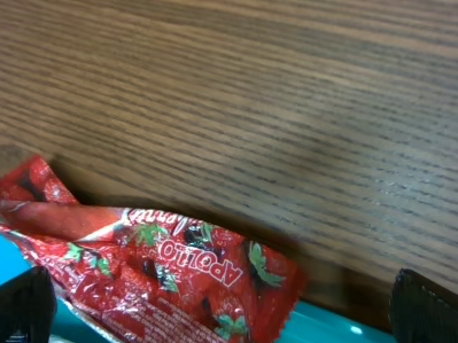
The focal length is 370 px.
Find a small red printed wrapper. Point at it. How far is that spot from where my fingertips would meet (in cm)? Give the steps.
Where the fingertips would meet: at (219, 288), depth ~ 9.5 cm
Small red printed wrapper: at (181, 289), depth ~ 13.8 cm
Forward = object depth - fingertip depth = 13.8 - 9.5 = 4.3 cm
Right of the fingertips ~ -1.4 cm
Down from the fingertips ~ 1.6 cm
Straight-line distance = sqrt(forward**2 + right**2 + down**2) = sqrt(4.3**2 + (-1.4)**2 + 1.6**2) = 4.8 cm
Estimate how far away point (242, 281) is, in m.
0.132
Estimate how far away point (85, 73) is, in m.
0.189
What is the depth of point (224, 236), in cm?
13.5
